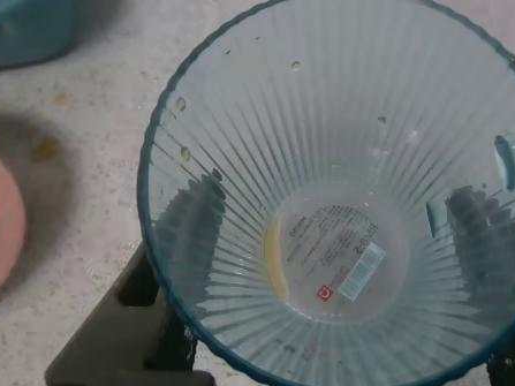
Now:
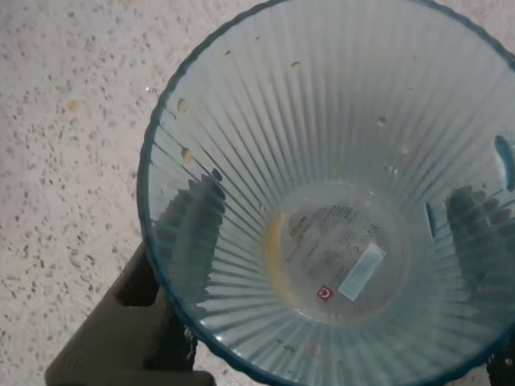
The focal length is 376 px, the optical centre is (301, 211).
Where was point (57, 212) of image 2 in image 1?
[132, 228]
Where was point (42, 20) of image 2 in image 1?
[121, 76]
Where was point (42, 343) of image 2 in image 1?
hidden
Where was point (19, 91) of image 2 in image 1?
[102, 131]
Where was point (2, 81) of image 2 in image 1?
[89, 122]
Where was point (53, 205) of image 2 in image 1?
[129, 222]
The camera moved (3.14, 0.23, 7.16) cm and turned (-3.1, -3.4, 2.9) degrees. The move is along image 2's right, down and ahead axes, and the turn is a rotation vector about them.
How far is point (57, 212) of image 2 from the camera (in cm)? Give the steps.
Match in image 1: (132, 228)
Lens distortion: small
With the camera's turn undone = (132, 228) rotated by (3.1, 3.4, -2.9) degrees = (159, 215)
Parallax in x = 159 - 57 = 102 px
Pixels from centre = 159 - 301 = -142 px
Depth = (focal length × move right - pixels from centre × move ahead) / parallax = (376 × 3.14 - (-142) × 7.16) / 102 = (1180.64 - (-1016.72)) / 102 = 2197.36 / 102 = 21.5 cm
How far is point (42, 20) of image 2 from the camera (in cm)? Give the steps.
Match in image 1: (121, 76)
Lens distortion: small
With the camera's turn undone = (121, 76) rotated by (3.1, 3.4, -2.9) degrees = (137, 65)
Parallax in x = 137 - 42 = 95 px
Pixels from centre = 137 - 301 = -164 px
Depth = (focal length × move right - pixels from centre × move ahead) / parallax = (376 × 3.14 - (-164) × 7.16) / 95 = (1180.64 - (-1174.24)) / 95 = 2354.88 / 95 = 24.8 cm
